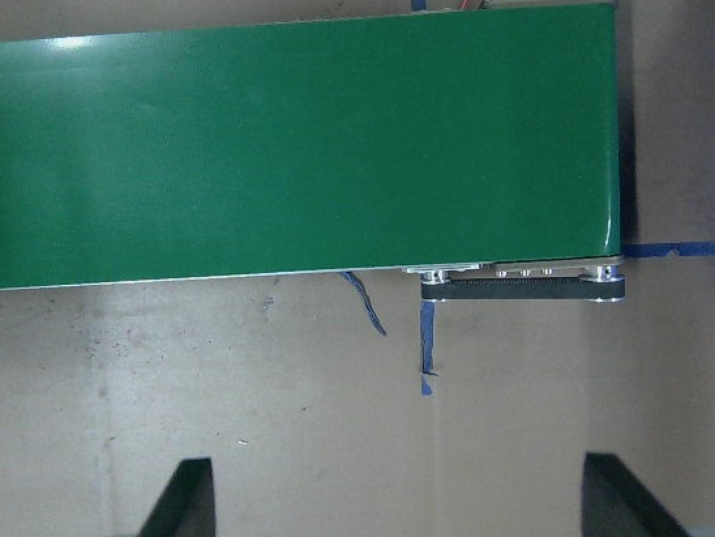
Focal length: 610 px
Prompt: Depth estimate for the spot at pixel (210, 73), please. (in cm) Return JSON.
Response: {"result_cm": 36.0}

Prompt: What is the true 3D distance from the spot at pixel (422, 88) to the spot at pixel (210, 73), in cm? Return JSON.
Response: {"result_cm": 12.7}

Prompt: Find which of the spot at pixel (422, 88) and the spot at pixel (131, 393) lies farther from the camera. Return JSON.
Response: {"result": "spot at pixel (131, 393)"}

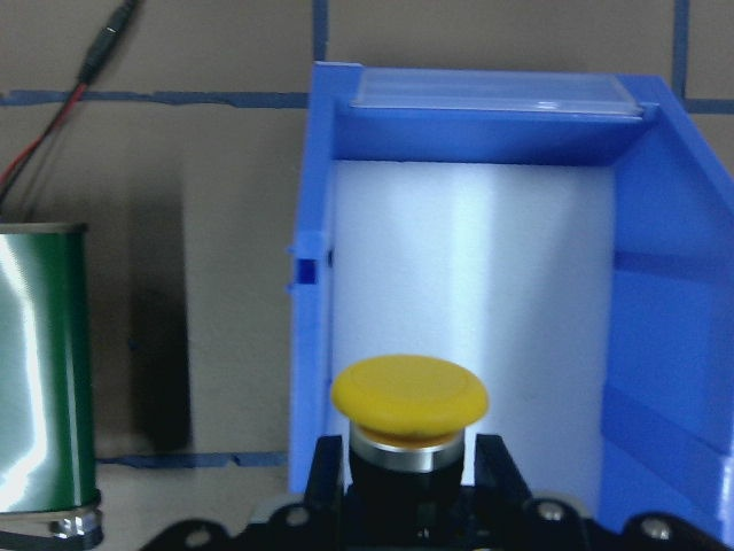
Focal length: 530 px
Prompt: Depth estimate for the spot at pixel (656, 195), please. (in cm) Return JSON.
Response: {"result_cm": 29.0}

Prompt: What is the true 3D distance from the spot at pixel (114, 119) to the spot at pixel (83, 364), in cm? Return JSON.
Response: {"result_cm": 15.7}

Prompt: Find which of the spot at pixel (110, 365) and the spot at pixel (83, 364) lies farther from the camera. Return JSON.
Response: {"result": "spot at pixel (110, 365)"}

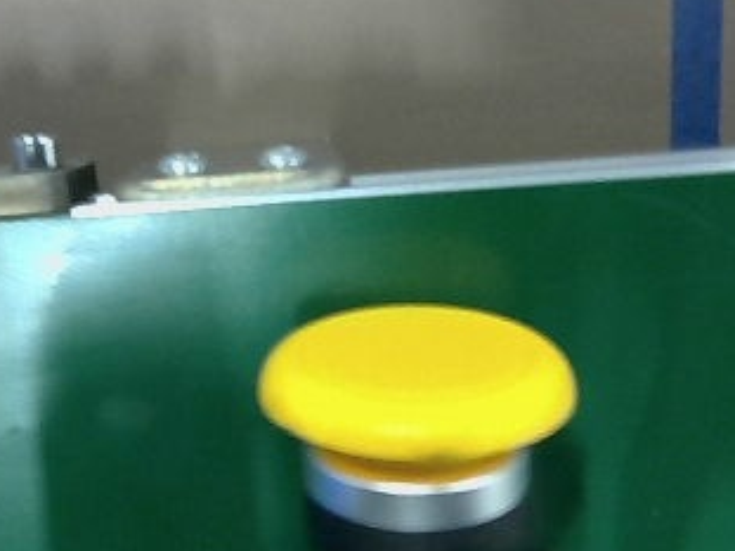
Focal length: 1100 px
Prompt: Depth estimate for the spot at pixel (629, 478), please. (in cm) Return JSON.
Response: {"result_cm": 16.7}

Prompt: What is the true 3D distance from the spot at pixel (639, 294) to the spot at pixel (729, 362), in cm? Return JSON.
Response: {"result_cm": 1.7}

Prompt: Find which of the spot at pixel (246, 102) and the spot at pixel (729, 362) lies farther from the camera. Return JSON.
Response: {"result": "spot at pixel (246, 102)"}

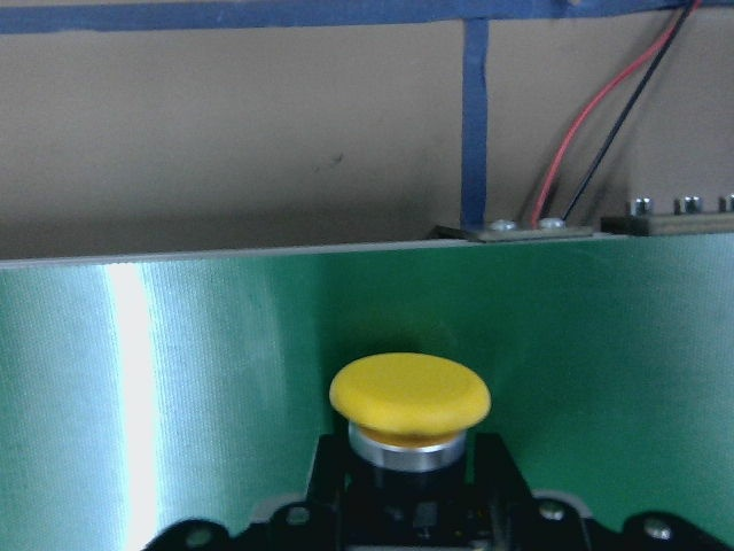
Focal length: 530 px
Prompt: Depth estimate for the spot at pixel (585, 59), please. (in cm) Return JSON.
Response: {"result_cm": 21.6}

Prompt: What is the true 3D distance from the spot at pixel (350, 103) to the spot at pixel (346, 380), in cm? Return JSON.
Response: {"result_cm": 12.2}

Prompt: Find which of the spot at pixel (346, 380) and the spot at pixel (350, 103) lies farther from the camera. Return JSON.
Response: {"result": "spot at pixel (350, 103)"}

